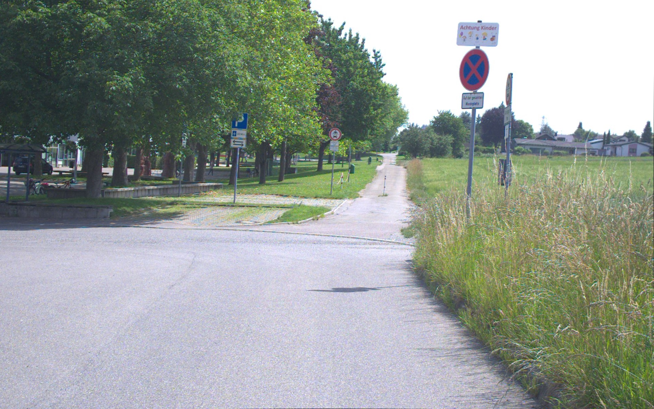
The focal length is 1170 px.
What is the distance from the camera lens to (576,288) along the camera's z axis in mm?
7944

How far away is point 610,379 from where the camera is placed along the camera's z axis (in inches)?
254

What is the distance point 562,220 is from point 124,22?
27.6 m

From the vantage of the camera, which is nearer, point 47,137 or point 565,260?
point 565,260

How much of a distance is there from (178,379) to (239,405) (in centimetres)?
104

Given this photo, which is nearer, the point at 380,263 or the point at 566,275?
the point at 566,275

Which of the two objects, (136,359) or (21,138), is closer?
(136,359)

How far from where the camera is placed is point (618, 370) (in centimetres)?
610

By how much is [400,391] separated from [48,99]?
30.1 m

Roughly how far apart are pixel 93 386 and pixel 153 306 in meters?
5.05

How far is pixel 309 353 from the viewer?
32.8 feet

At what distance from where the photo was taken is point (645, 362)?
614cm

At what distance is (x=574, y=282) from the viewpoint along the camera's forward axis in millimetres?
8232

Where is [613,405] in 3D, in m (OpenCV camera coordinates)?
(1.53, 1.08, 6.19)

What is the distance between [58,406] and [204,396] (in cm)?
101

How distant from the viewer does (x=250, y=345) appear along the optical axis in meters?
10.5

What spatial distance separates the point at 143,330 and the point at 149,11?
86.2 feet

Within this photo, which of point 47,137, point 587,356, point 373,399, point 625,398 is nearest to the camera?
point 625,398

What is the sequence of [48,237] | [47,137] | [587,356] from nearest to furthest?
1. [587,356]
2. [48,237]
3. [47,137]

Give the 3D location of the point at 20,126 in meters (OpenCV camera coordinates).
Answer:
(-11.11, -2.67, 42.58)

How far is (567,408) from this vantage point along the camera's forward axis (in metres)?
7.04

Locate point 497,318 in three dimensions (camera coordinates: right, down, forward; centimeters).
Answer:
(156, 106, 1054)

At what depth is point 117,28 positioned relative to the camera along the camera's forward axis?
34851 mm
